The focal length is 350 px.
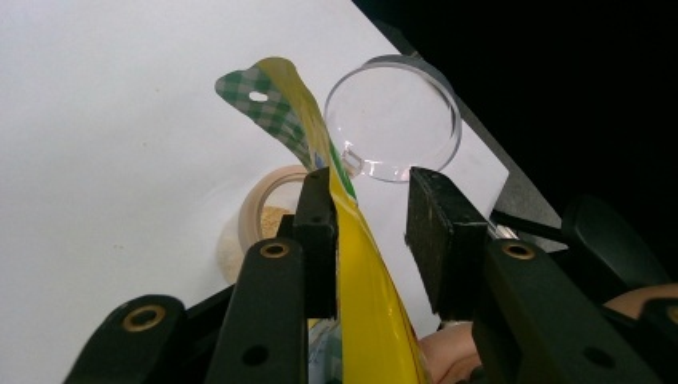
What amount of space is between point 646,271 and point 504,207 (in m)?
1.151

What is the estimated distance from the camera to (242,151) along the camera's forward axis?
1.017 ft

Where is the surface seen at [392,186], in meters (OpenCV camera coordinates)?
(0.058, -0.006, 0.377)

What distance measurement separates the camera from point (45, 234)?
8.89 inches

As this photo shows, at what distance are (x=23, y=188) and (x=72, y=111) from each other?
0.065 m

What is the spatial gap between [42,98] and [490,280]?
31.7 cm

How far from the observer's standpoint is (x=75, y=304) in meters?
0.221

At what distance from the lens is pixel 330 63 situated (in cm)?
39.5

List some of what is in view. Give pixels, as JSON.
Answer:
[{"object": "clear plastic cup", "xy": [395, 120]}, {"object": "tan tape-like ring", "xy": [267, 205]}]

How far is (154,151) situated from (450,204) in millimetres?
259

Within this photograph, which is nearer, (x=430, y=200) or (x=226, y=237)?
(x=430, y=200)

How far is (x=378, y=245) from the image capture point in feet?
1.133

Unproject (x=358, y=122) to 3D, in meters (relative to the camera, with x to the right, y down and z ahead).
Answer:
(0.012, -0.043, 0.215)

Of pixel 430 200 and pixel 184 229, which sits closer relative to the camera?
pixel 430 200

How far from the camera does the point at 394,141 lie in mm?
215

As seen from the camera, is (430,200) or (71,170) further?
(71,170)

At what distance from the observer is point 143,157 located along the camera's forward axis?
27.0 centimetres

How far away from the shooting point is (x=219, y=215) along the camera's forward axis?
283 mm
